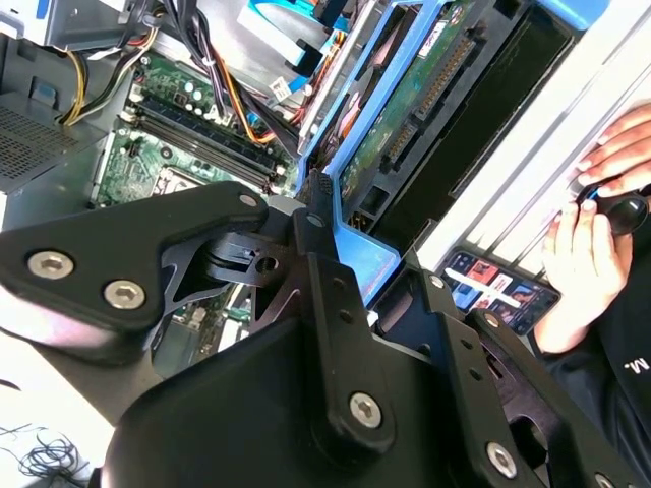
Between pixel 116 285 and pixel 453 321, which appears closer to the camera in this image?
pixel 116 285

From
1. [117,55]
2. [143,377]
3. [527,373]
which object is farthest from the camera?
[117,55]

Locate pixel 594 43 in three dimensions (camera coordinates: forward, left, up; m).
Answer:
(0.368, -0.250, 0.184)

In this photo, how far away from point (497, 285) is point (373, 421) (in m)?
0.471

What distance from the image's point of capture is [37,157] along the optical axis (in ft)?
1.021

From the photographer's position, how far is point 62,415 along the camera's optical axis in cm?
6.0

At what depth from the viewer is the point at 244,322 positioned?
50.1 centimetres

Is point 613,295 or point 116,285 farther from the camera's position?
point 613,295

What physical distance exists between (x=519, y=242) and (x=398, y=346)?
43.5cm

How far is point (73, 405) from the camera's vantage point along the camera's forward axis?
2.33 inches

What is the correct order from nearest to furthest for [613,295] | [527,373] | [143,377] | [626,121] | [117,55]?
[143,377] → [527,373] → [117,55] → [626,121] → [613,295]

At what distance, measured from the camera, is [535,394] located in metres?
0.095

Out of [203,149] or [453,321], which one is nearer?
[453,321]

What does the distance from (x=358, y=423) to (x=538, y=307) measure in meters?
0.523

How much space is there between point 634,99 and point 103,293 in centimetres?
49.6

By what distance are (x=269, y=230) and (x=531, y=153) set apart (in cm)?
39.5

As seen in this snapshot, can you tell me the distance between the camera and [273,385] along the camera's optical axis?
0.068 m

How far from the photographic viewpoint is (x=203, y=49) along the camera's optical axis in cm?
29.6

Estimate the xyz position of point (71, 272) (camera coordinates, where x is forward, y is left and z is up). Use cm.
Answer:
(6.4, 4.1, -0.5)

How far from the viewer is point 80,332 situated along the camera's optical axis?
60mm

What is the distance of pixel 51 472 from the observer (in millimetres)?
1823

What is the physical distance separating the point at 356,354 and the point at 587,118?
44.4 cm

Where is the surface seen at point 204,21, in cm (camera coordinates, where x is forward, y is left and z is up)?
(29.3, 8.8, 16.1)
